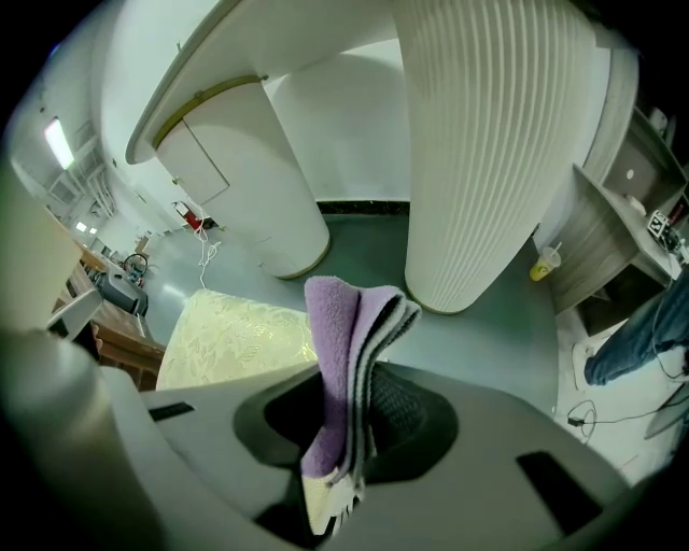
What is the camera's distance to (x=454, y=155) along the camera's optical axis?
0.16 metres

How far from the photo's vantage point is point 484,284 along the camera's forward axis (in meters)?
0.34

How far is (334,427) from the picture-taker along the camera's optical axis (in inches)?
3.05

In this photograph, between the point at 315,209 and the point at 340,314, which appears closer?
the point at 340,314

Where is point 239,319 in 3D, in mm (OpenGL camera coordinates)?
(-128, -48, -173)

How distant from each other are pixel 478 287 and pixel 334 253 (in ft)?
2.01

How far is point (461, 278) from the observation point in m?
0.34

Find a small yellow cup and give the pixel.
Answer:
[548, 262]

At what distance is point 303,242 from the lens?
25.55 inches

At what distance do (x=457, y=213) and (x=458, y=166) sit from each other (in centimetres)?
8.0

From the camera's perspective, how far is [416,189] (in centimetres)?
29.1

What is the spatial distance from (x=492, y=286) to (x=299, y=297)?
80.0cm

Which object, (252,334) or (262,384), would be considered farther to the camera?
(252,334)

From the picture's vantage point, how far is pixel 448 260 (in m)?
0.32

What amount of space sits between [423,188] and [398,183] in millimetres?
520

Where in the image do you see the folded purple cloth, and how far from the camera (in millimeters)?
[347,345], 86 millimeters

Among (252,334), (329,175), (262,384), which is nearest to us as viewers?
(262,384)

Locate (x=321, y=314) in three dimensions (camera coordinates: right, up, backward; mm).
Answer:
(-14, -20, -88)

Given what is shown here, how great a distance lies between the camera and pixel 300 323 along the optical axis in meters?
0.15
